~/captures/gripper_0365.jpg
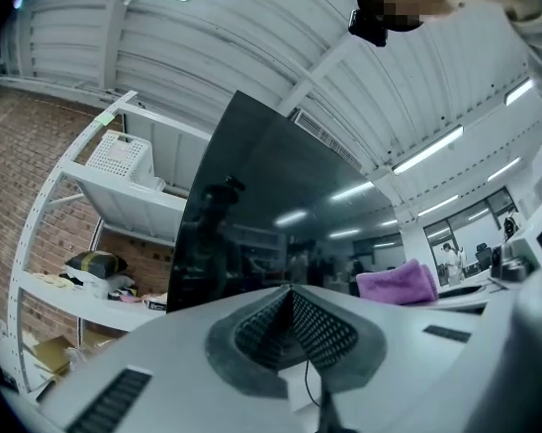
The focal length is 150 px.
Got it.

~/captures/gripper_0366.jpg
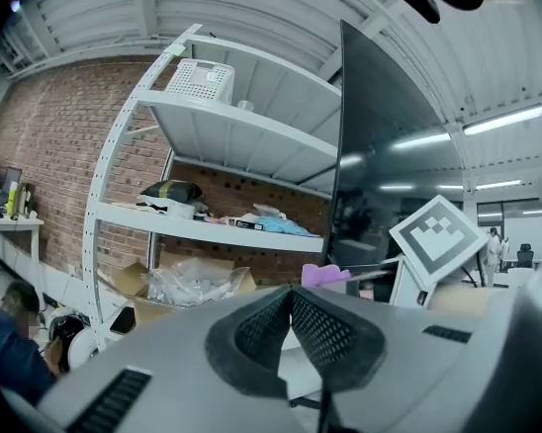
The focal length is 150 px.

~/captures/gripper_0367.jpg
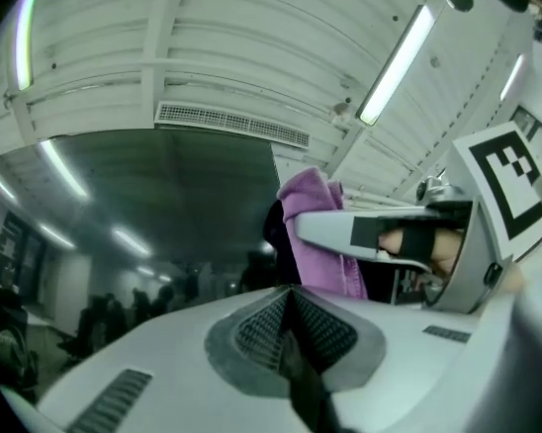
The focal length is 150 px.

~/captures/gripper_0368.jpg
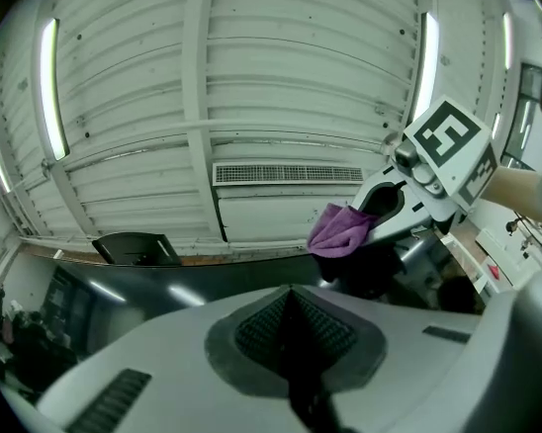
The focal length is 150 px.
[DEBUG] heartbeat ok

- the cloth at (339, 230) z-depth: 166 mm
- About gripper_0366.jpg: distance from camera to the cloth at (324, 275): 189 mm
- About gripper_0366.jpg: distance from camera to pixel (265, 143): 636 mm
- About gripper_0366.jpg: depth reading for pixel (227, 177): 1082 mm
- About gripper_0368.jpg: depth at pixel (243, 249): 1408 mm
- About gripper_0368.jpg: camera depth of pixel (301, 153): 1252 mm
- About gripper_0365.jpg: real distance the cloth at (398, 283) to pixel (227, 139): 377 mm
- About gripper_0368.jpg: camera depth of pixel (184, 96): 718 mm
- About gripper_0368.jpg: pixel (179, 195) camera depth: 1374 mm
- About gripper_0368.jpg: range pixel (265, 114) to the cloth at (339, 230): 1199 mm
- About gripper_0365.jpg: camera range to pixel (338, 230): 421 mm
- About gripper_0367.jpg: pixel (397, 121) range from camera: 1266 mm
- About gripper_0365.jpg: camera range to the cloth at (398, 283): 103 mm
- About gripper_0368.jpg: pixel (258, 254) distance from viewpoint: 1447 mm
